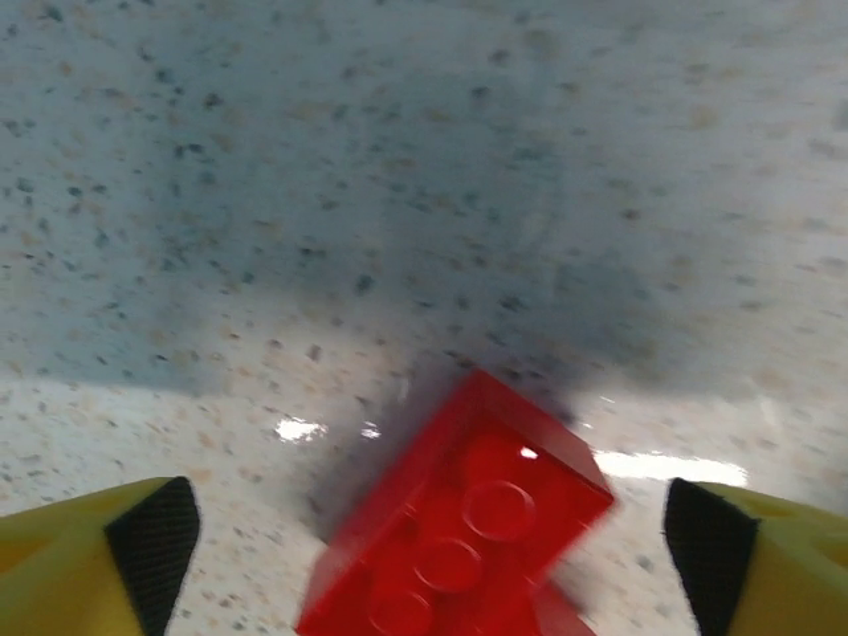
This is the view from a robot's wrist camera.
The TCP reaches the red lego at (455, 539) after a tool-frame translation of 0.5 cm right, 0.8 cm down and 0.1 cm back.
